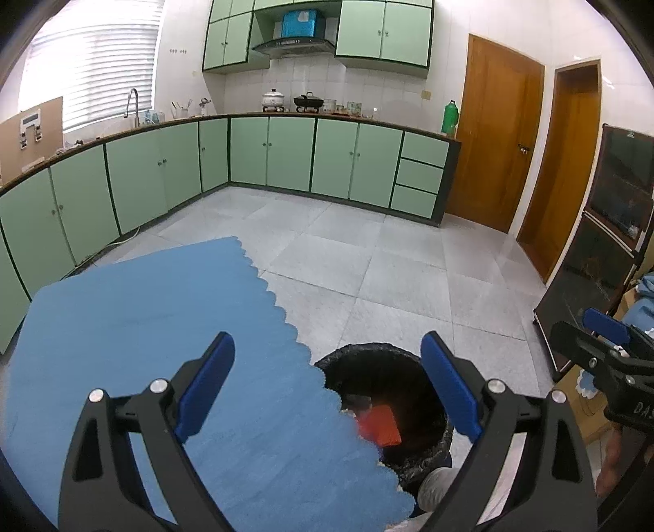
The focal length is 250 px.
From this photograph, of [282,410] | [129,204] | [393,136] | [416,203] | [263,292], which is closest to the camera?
[282,410]

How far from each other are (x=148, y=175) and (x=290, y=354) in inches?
75.02

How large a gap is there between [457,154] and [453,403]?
6.929ft

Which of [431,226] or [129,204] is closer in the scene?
[129,204]

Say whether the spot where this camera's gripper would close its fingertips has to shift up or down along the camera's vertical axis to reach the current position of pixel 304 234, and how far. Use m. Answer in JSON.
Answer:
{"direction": "up", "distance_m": 0.270}

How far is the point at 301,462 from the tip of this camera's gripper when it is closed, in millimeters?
167

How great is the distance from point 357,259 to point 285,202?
1.01 meters

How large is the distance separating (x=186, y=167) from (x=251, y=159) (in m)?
0.69

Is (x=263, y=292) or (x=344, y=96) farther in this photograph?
(x=344, y=96)

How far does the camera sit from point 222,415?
218mm

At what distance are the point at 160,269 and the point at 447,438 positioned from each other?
0.67 metres

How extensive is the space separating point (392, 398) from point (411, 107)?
8.185 ft

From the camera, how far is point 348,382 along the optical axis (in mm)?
607

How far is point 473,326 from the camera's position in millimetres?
1098

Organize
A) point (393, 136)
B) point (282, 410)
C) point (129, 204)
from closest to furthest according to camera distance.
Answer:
point (282, 410) → point (129, 204) → point (393, 136)

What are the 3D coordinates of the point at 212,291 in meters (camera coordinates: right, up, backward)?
(-0.189, -0.036, -0.377)

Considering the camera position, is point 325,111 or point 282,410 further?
point 325,111

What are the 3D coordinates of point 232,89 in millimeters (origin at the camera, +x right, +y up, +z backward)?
(-1201, 2228, -2364)

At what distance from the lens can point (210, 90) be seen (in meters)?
2.17

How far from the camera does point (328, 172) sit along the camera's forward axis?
211.5 centimetres

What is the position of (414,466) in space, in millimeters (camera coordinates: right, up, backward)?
(159, -368, -341)

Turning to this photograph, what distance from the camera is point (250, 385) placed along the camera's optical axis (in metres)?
0.26

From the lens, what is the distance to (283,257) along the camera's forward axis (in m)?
1.43

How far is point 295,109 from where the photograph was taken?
7.408ft

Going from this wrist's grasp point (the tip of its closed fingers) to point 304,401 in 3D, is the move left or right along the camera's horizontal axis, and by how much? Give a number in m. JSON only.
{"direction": "left", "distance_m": 0.026}

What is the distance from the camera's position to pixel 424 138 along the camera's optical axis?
1701 millimetres

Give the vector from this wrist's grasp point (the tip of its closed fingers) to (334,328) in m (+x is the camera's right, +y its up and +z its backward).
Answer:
(0.021, -0.213, -0.897)
